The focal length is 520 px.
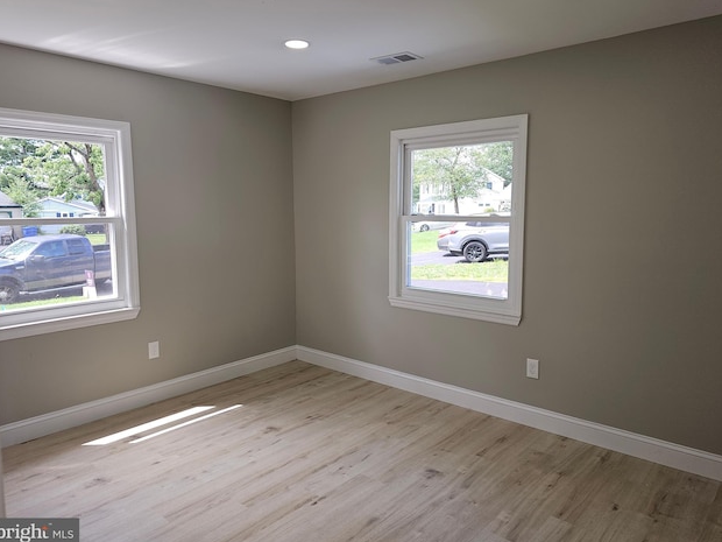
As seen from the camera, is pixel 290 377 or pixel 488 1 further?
pixel 290 377

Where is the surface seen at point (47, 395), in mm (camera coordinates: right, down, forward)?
(-2039, 809, 3374)

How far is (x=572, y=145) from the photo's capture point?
3.18 m

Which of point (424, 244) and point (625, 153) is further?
point (424, 244)

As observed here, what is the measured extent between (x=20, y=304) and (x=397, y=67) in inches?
115

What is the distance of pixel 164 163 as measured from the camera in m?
3.85

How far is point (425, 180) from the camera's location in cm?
399

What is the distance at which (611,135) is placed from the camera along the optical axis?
3.02 m

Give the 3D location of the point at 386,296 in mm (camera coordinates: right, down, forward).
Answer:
(206, 211, 4279)

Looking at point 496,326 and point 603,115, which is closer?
point 603,115

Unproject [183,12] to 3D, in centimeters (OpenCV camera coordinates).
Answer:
(-87, -126, 252)

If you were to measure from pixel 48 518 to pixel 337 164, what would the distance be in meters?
3.17

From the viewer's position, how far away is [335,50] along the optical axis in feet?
10.4

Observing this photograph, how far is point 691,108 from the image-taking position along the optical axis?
2747 mm

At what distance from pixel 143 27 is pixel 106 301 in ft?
6.20

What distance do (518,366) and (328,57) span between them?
240 cm

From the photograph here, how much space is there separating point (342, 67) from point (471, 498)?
2.81 metres

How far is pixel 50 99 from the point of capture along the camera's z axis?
3.25 m

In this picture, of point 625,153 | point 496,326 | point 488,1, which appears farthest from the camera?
point 496,326

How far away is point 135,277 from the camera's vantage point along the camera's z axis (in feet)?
12.3

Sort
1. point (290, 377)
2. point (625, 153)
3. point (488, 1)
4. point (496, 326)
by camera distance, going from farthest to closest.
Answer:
point (290, 377) > point (496, 326) > point (625, 153) > point (488, 1)

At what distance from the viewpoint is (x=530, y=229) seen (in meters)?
3.40

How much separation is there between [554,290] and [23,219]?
133 inches
